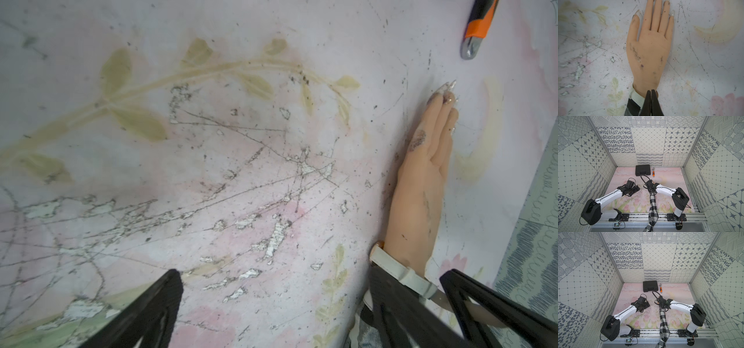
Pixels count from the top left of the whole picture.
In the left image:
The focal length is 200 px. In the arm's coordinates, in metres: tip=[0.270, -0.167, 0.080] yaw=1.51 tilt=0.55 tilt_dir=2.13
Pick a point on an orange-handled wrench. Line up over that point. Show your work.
Orange-handled wrench: at (480, 27)
Where the gripper would land: (237, 225)
Error right in the picture ≈ 0.295 m
Error up in the picture ≈ 0.185 m
Picture right, in the arm's axes = (cos(yaw), sin(yaw)) = (cos(1.51), sin(1.51)) = (0.061, 0.998)
Picture up, in the arm's axes = (-sin(yaw), cos(yaw)) = (-0.998, 0.061)
Move = error right · picture right + error up · picture up = 0.295 · (0.061, 0.998) + 0.185 · (-0.998, 0.061) = (-0.167, 0.306) m
New position = tip + move = (0.270, -0.167) + (-0.167, 0.306) = (0.103, 0.139) m
Length of the move = √((-0.167)² + 0.306²) = 0.349 m
Lined up to begin with (within 0.02 m)? 0.349 ≥ 0.02, so no
